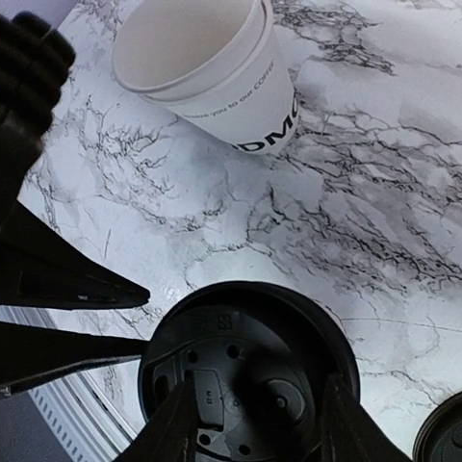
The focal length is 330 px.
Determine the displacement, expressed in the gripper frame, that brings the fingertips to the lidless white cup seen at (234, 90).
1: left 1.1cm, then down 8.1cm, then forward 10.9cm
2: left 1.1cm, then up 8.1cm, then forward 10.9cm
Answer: 2
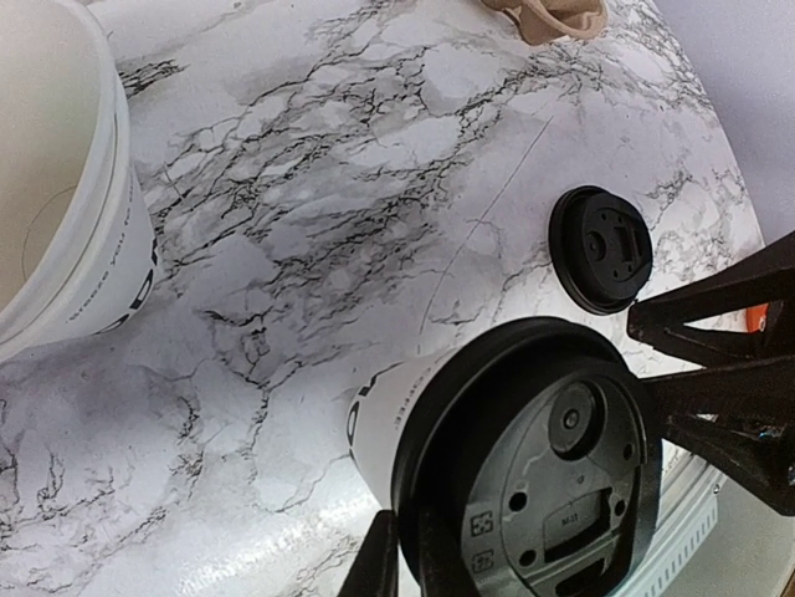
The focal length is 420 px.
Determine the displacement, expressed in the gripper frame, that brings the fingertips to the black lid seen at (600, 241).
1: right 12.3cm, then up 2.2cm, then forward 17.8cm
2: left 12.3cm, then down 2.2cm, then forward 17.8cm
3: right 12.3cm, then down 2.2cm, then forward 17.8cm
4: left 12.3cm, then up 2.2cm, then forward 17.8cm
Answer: 1
